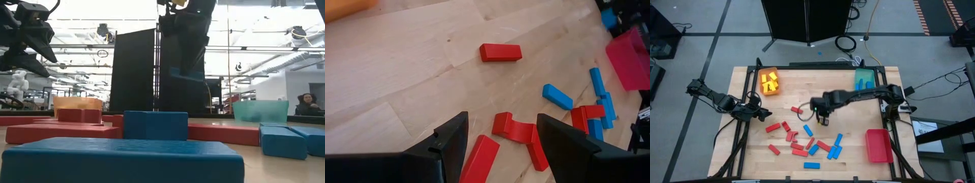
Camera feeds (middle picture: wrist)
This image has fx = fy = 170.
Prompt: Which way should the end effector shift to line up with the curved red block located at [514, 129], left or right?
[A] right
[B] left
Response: [A] right

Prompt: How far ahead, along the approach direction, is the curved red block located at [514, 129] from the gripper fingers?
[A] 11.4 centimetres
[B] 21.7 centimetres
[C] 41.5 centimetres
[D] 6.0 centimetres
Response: [A] 11.4 centimetres

